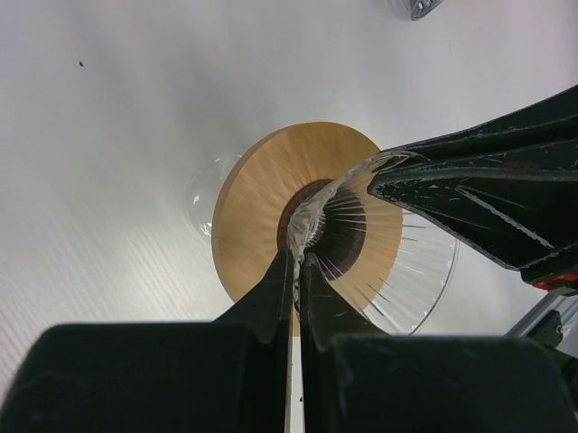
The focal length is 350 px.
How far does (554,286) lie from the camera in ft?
0.498

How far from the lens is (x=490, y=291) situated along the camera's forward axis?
1.716ft

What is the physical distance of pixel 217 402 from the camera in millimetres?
30

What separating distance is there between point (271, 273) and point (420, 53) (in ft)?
1.190

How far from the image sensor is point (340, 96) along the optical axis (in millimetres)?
345

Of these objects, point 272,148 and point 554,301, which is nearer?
point 272,148

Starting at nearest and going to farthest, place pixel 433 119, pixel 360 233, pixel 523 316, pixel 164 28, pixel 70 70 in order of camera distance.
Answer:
pixel 360 233 → pixel 70 70 → pixel 164 28 → pixel 433 119 → pixel 523 316

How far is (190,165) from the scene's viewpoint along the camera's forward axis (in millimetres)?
289

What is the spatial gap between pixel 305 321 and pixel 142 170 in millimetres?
235

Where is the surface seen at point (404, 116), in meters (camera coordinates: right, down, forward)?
(0.121, -0.110, 0.386)

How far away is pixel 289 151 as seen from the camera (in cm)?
17.8

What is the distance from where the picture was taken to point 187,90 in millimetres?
278

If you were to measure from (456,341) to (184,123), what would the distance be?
0.282 m

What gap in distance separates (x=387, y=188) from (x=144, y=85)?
0.664ft

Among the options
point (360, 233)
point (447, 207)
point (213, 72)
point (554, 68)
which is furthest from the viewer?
point (554, 68)

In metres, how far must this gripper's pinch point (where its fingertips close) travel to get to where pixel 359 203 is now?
0.064

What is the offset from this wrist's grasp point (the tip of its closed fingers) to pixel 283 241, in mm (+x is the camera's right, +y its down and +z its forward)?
(-6, -7, 33)

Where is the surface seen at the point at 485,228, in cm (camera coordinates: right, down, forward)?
(8.7, 0.5, 15.9)

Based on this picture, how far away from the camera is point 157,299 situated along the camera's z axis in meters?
0.295

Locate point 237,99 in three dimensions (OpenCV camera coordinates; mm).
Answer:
(-48, -99, 297)

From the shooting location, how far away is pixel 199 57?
27.8 cm

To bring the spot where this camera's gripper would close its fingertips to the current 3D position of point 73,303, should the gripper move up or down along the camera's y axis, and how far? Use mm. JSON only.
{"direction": "down", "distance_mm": 47}

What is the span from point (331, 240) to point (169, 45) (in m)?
0.196

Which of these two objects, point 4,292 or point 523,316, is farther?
point 523,316

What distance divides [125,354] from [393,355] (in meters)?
0.024

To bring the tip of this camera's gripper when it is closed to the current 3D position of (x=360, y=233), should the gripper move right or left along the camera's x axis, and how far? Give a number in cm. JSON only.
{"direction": "right", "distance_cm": 3.7}

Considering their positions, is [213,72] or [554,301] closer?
[213,72]
